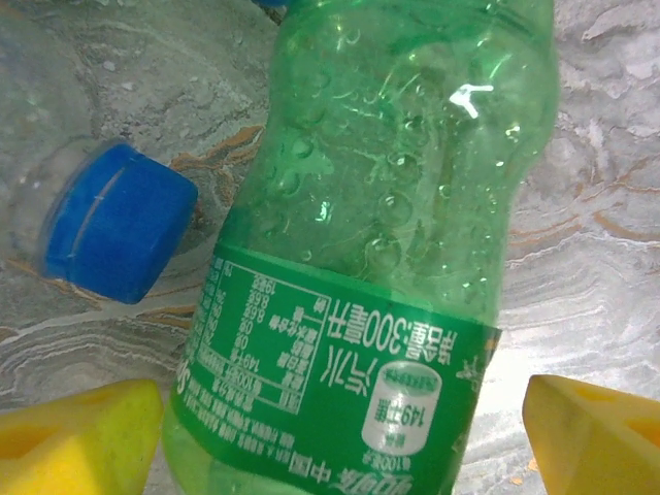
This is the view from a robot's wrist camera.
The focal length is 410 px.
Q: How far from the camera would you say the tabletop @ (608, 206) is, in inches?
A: 5.4 in, roughly.
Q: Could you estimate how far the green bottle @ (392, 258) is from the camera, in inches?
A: Approximately 2.4 in.
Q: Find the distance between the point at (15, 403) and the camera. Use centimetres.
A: I'd estimate 10.5 cm.
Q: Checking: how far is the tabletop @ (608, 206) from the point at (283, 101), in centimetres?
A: That's roughly 12.1 cm.
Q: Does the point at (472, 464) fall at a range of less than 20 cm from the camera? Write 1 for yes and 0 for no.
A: 1
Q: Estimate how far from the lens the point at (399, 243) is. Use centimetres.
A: 6.3 cm or so.
